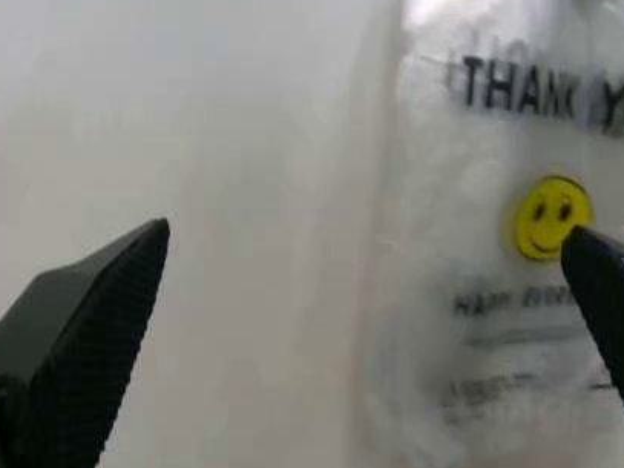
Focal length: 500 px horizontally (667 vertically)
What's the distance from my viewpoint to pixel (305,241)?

Approximately 19.2 in.

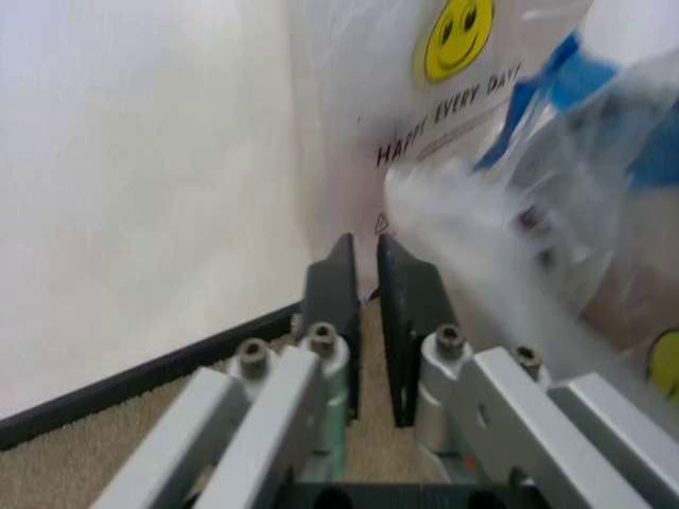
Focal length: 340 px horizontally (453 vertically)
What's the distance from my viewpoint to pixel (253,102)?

Approximately 13.6 in.

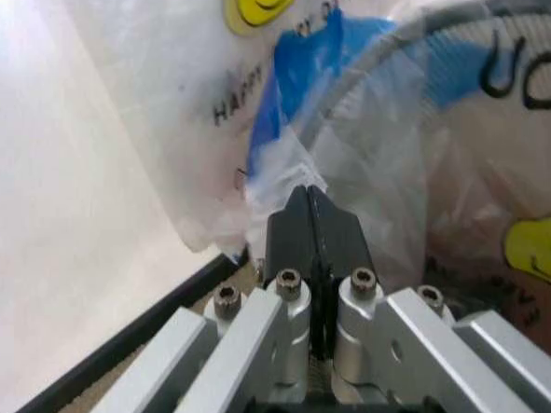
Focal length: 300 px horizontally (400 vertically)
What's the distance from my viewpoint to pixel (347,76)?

Approximately 6.6 in.

